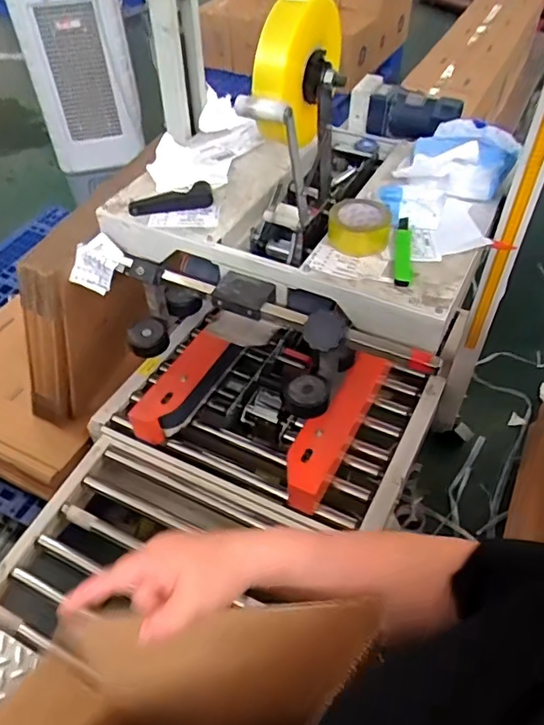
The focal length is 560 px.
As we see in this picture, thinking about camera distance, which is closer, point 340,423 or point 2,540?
point 340,423

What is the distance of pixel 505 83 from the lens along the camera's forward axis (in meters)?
1.636

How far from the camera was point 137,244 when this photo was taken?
107.5cm

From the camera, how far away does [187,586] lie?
45.5 cm

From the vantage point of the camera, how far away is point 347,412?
1.360 meters

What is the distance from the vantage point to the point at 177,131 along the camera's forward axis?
4.137 ft

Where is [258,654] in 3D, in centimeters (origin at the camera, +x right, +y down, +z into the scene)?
(-1.1, 25.5, 48.5)

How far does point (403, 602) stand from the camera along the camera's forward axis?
458 millimetres

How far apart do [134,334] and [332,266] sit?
0.402 meters

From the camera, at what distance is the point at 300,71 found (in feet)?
2.658

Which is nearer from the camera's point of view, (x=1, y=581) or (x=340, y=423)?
(x=1, y=581)

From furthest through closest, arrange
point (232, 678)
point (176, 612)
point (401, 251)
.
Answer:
point (401, 251) > point (232, 678) > point (176, 612)

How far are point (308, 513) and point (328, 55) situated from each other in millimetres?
830

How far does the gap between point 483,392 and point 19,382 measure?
1.406 metres

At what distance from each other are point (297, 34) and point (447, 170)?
1.115ft

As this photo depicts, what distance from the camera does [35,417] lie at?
4.983ft

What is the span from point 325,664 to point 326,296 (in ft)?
1.924

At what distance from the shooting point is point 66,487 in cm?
120.8

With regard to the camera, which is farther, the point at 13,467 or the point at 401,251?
the point at 13,467

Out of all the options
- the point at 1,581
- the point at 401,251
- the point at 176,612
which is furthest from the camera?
the point at 1,581

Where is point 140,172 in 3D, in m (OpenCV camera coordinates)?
(-0.263, -0.380, 1.127)

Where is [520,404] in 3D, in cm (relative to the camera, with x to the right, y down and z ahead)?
(79.8, 13.5, 179.4)

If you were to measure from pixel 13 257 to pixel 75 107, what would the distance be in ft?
2.108
